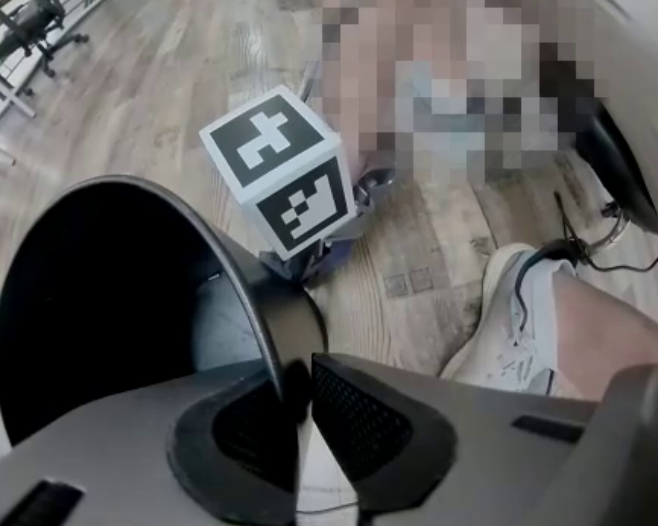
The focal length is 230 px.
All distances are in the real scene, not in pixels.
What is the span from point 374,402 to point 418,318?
258 millimetres

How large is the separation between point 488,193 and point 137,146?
28.37 inches

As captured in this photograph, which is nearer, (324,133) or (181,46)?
(324,133)

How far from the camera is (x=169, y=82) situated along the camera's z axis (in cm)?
42.4

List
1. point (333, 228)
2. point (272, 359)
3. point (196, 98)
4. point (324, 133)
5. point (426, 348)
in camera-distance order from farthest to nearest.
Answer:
point (196, 98) → point (426, 348) → point (333, 228) → point (324, 133) → point (272, 359)

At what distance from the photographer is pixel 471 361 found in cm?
24.9

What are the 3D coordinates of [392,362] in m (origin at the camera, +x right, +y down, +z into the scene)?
(0.085, 0.132, 0.293)

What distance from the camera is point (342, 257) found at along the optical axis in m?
0.31

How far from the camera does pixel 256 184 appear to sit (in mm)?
104

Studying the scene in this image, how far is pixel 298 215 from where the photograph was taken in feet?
0.43

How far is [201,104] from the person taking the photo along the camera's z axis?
396 mm

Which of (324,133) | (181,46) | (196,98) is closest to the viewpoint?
(324,133)

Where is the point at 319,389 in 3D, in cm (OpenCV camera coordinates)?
(-0.3, 6.0, 10.2)

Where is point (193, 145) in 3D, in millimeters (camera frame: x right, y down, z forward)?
(-265, -232, 371)

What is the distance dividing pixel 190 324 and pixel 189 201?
0.855 feet

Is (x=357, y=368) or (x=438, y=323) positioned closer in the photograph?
(x=357, y=368)

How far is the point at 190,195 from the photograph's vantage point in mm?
347

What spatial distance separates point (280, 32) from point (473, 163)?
24.31 inches

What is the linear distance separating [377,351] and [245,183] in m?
0.27

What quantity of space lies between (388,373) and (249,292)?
0.212 ft

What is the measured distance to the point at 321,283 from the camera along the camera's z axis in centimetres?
31.4

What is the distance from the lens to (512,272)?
245 millimetres

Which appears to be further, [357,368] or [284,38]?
[284,38]
